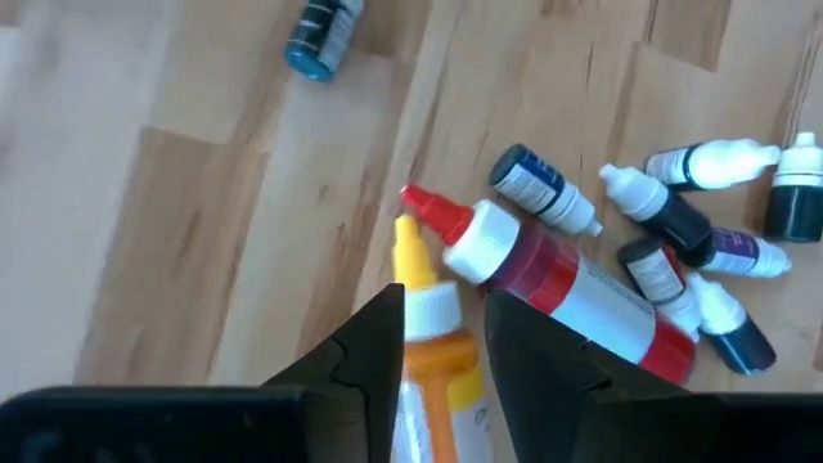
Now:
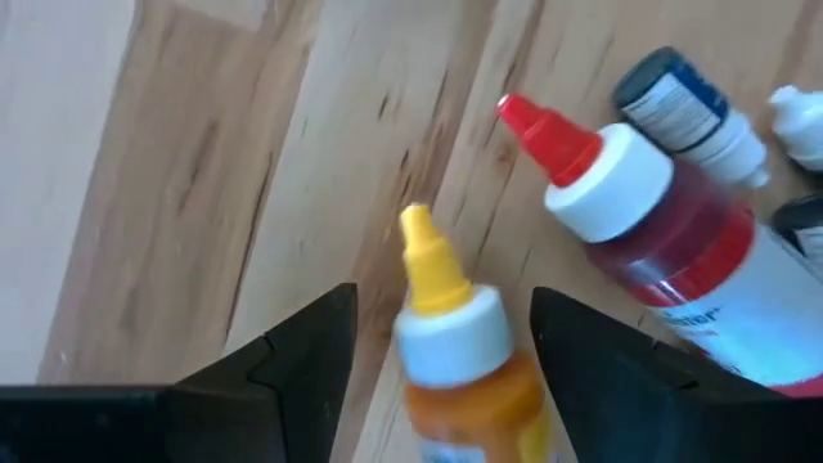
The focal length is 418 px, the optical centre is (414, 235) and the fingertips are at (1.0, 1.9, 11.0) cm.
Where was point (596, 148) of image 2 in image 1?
[469, 217]
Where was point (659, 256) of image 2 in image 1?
[517, 286]
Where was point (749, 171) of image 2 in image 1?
[585, 224]
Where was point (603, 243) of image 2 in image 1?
[482, 282]
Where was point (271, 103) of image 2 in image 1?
[240, 196]
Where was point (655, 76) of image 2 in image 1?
[510, 164]
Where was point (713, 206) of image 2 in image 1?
[546, 251]
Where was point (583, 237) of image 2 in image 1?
[468, 279]
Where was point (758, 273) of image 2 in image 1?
[582, 295]
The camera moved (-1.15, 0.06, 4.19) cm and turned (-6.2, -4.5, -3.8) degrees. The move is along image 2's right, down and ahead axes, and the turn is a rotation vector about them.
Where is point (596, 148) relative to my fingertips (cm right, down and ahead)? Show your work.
In image 1: (469, 217)
Lens distortion: small
With the camera's turn undone = (469, 217) rotated by (6.2, 4.5, 3.8) degrees = (506, 176)
Parallax in x = 506 - 596 = -90 px
Pixels from centre = 506 - 414 = 92 px
Depth = (focal length * move right - pixels from centre * move ahead) / parallax = (418 * (-1.15) - 92 * 4.19) / (-90) = (-480.7 - 385.48) / (-90) = -866.18 / (-90) = 9.6 cm
Right of the camera = (x - centre x) * depth / focal length = (596 - 414) * 9.6 / 418 = 4.2 cm
Down from the camera = (y - centre y) * depth / focal length = (148 - 235) * 9.6 / 418 = -2.0 cm
Offset = (right, down, depth) - fingertips = (4.2, -2.0, 9.6) - (1.0, 1.9, 11.0) = (3.2, -3.9, -1.4) cm
Is that point where the fingertips would close? no
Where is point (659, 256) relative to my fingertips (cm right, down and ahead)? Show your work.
In image 1: (517, 286)
Lens distortion: small
With the camera's turn undone = (517, 286) rotated by (6.2, 4.5, 3.8) degrees = (549, 249)
Parallax in x = 549 - 659 = -110 px
Pixels from centre = 549 - 414 = 135 px
Depth = (focal length * move right - pixels from centre * move ahead) / parallax = (418 * (-1.15) - 135 * 4.19) / (-110) = (-480.7 - 565.65) / (-110) = -1046.35 / (-110) = 9.5 cm
Right of the camera = (x - centre x) * depth / focal length = (659 - 414) * 9.5 / 418 = 5.6 cm
Down from the camera = (y - centre y) * depth / focal length = (256 - 235) * 9.5 / 418 = 0.5 cm
Offset = (right, down, depth) - fingertips = (5.6, 0.5, 9.5) - (1.0, 1.9, 11.0) = (4.6, -1.4, -1.5) cm
Is that point where the fingertips would close? maybe
